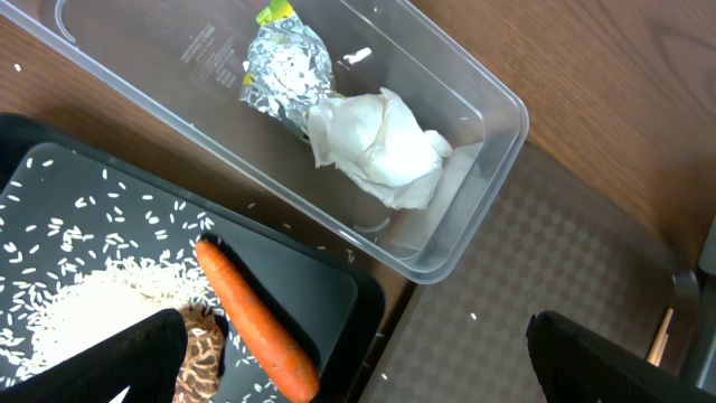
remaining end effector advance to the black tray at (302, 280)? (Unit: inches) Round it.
6 inches or so.
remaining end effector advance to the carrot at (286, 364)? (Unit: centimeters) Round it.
About 11 centimeters, forward only.
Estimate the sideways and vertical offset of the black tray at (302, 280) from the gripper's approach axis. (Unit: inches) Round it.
The gripper should go 2 inches left and 4 inches down.
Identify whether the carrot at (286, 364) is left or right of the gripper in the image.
Left for the carrot at (286, 364).
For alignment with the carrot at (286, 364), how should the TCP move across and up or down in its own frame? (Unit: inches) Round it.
To center the carrot at (286, 364) on the tool axis, the gripper moves 2 inches left and 6 inches down.
